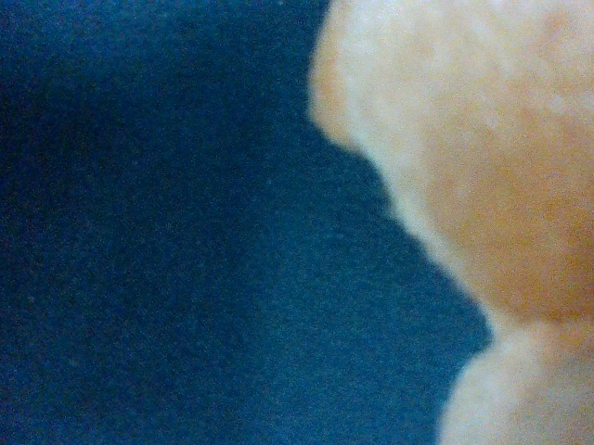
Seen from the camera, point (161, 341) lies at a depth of 108 mm.
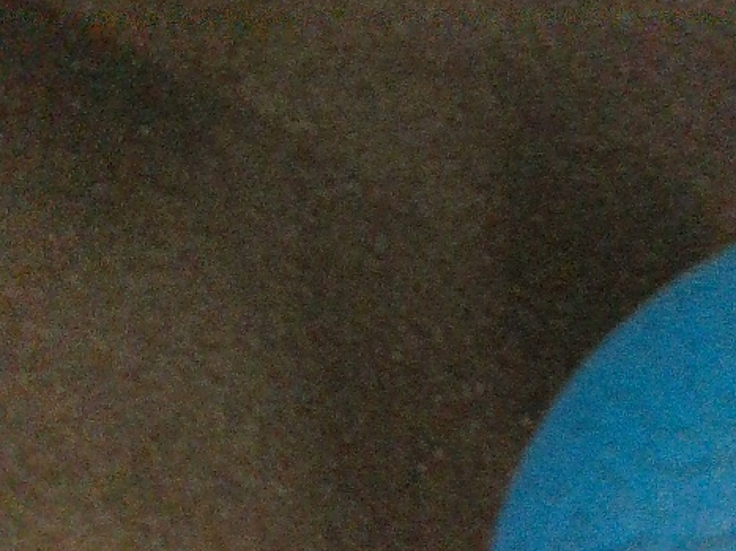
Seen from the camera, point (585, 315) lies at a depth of 86 mm.
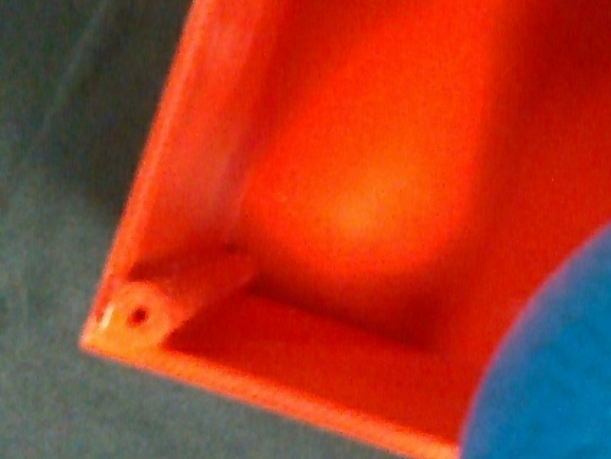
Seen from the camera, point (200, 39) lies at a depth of 124 mm.
